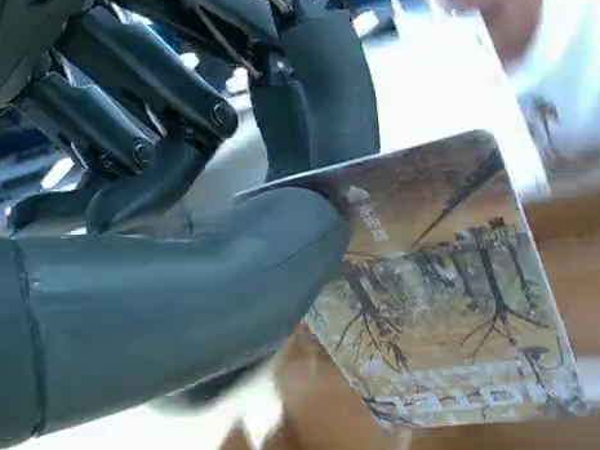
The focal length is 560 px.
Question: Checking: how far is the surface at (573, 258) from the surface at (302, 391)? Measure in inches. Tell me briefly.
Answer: The surface at (573, 258) and the surface at (302, 391) are 5.0 inches apart.

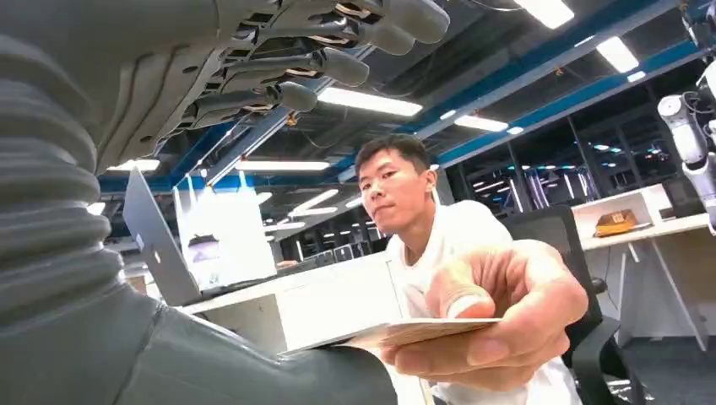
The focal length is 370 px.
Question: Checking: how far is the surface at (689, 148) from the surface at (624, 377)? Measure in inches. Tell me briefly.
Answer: The surface at (689, 148) and the surface at (624, 377) are 38.7 inches apart.

